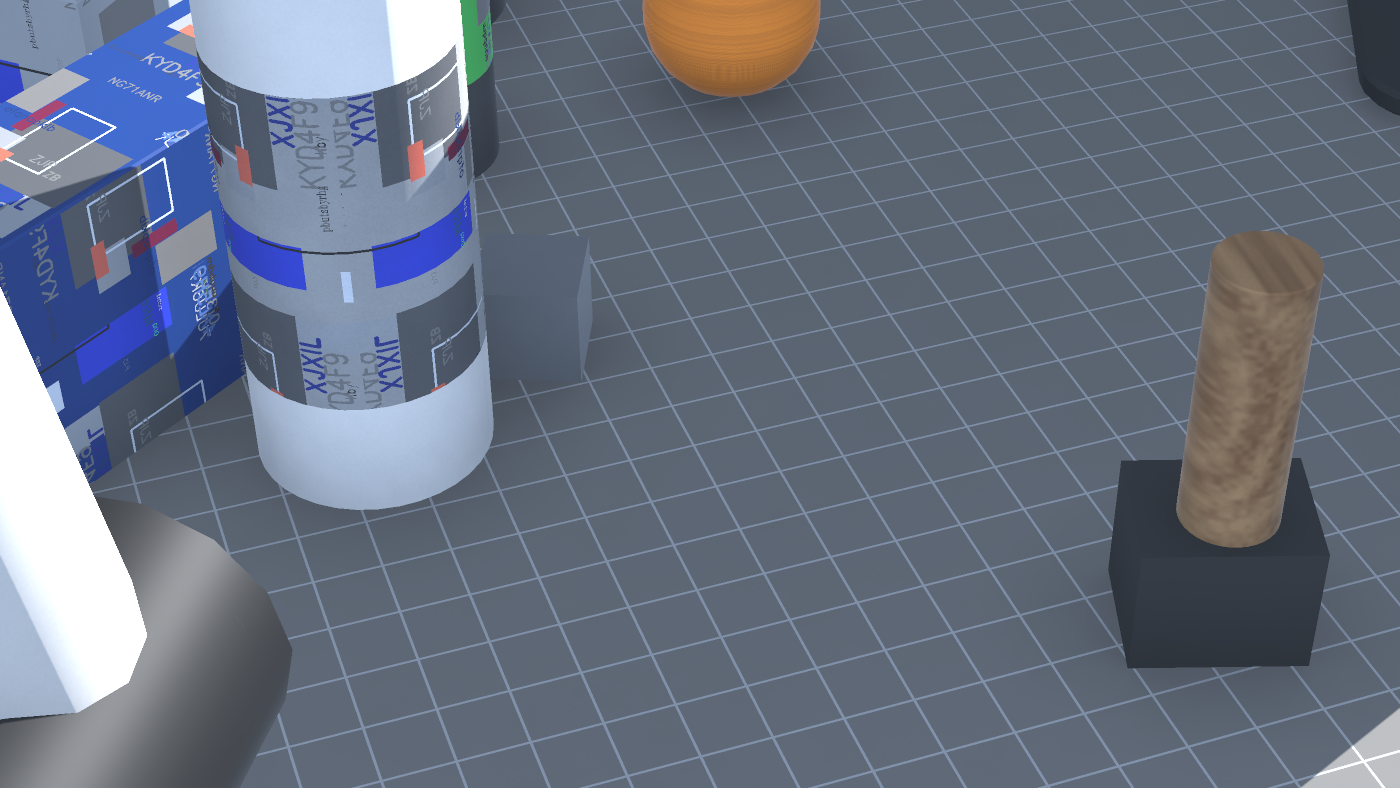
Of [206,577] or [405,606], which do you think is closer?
[206,577]

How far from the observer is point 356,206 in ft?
2.377

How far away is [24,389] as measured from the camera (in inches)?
17.84

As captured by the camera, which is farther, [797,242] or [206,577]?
[797,242]

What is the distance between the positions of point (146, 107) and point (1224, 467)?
1.142 feet

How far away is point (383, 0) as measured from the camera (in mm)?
689

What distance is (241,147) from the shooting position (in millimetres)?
721

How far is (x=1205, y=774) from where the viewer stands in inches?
27.69

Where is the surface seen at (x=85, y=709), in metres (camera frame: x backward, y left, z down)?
(-0.474, 0.114, 0.059)

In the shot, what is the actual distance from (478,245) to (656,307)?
0.113m

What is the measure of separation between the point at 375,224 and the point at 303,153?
31 mm

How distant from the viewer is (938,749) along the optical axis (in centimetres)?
71.2

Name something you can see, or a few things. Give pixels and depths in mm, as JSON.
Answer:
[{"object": "block", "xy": [1211, 584], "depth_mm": 716}]

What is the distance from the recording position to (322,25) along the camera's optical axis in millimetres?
687

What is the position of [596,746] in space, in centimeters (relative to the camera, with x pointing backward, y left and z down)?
(-71.4, 2.9, 9.9)

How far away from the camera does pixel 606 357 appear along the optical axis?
0.854m

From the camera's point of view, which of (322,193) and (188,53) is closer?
(322,193)

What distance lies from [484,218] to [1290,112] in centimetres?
31.0
